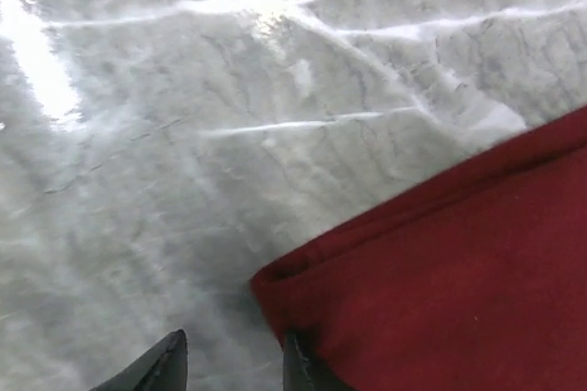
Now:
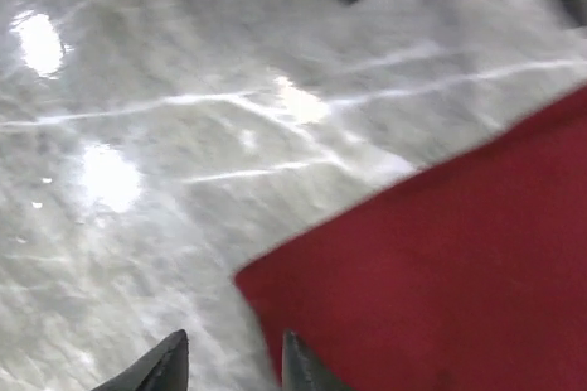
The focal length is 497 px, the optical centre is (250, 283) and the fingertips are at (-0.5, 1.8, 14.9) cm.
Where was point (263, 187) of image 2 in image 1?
[321, 145]
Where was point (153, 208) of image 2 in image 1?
[160, 171]
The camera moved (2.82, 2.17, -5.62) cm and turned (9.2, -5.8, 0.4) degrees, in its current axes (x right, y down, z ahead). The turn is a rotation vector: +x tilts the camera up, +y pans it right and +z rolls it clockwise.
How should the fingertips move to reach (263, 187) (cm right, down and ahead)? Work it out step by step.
Match in image 1: (321, 145)
Lens distortion: small
With the camera's turn undone = (321, 145) rotated by (-9.2, 5.8, -0.4) degrees = (370, 226)
Shift in x = 370 - 263 = 107 px
Pixels from centre = 370 - 250 = 120 px
Depth = (focal length * move right - pixels from centre * move ahead) / shift = (497 * 2.82 - 120 * (-5.62)) / 107 = (1401.54 - (-674.4)) / 107 = 2075.94 / 107 = 19.4 cm
Right of the camera = (x - centre x) * depth / focal length = (263 - 250) * 19.4 / 497 = 0.5 cm
Down from the camera = (y - centre y) * depth / focal length = (187 - 283) * 19.4 / 497 = -3.7 cm
From the fingertips = (right, down, depth) - fingertips = (0.5, -3.7, 19.4) - (-0.5, 1.8, 14.9) = (1.0, -5.5, 4.5) cm
Between the fingers? no
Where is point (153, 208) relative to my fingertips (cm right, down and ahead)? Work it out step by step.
Match in image 1: (160, 171)
Lens distortion: small
With the camera's turn undone = (160, 171) rotated by (-9.2, 5.8, -0.4) degrees = (212, 254)
Shift in x = 212 - 153 = 59 px
Pixels from centre = 212 - 250 = -38 px
Depth = (focal length * move right - pixels from centre * move ahead) / shift = (497 * 2.82 - (-38) * (-5.62)) / 59 = (1401.54 - 213.56) / 59 = 1187.98 / 59 = 20.1 cm
Right of the camera = (x - centre x) * depth / focal length = (153 - 250) * 20.1 / 497 = -3.9 cm
Down from the camera = (y - centre y) * depth / focal length = (208 - 283) * 20.1 / 497 = -3.0 cm
From the fingertips = (right, down, depth) - fingertips = (-3.9, -3.0, 20.1) - (-0.5, 1.8, 14.9) = (-3.4, -4.8, 5.2) cm
Between the fingers? no
